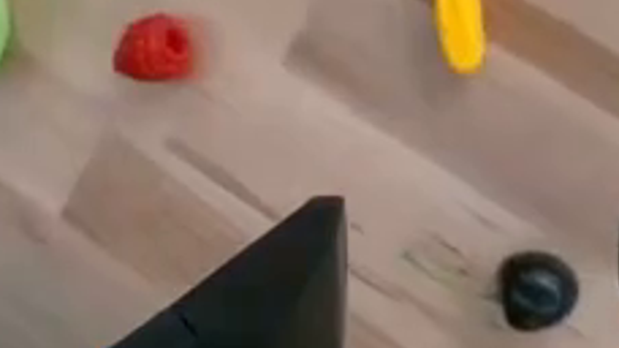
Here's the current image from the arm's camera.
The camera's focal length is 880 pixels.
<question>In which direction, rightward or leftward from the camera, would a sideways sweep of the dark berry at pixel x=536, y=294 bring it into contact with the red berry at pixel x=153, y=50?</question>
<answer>leftward</answer>
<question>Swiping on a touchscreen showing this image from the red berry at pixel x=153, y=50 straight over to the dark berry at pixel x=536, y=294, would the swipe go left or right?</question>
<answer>right</answer>
